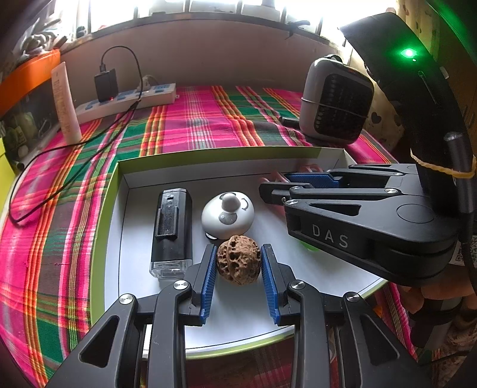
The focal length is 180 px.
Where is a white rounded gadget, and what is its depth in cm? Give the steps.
Position in the image: (227, 216)
Edges: (201, 223), (253, 207)
Size in pixels = √((253 - 201)² + (223 - 207)²) = 54 px
Physical size ≈ 3.9 cm
Depth = focal length · physical size / size in pixels = 180 · 3.9 / 54 = 13.0 cm
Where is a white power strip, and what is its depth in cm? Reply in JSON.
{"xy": [159, 95], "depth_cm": 28.2}
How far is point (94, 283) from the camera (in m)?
0.07
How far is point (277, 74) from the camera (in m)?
0.45
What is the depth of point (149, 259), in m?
0.12
